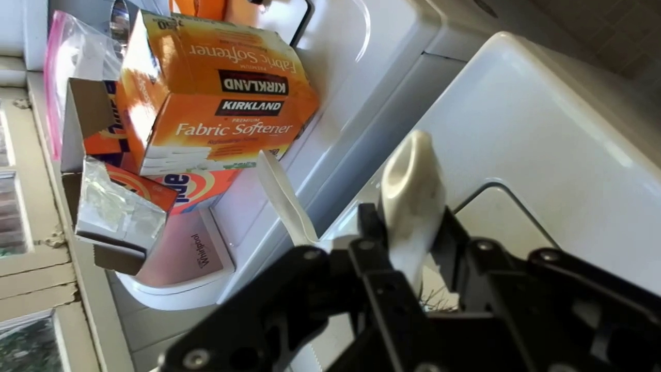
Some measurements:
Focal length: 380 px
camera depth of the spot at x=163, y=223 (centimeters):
48.3
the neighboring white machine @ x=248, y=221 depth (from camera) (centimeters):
62.9
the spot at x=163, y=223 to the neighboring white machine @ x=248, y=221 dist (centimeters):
16.4
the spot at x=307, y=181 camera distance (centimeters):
50.5
